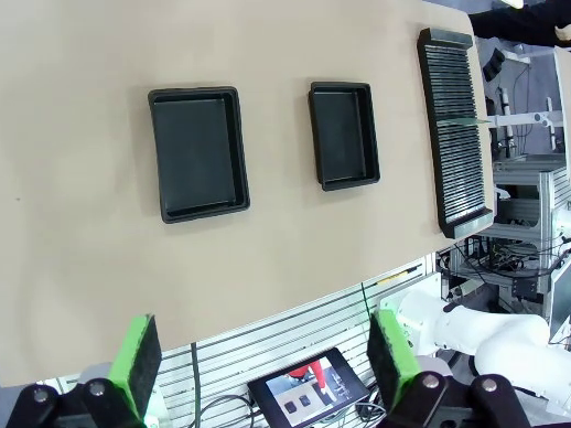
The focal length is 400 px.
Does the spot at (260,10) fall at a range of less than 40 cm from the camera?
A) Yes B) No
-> B
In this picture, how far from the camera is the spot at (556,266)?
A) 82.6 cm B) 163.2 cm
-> B
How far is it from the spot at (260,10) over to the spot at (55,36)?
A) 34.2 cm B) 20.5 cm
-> A
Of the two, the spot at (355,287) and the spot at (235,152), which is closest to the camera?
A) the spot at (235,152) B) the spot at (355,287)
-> A
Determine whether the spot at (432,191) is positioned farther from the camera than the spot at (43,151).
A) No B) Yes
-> B
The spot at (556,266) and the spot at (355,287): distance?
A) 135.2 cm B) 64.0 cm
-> A
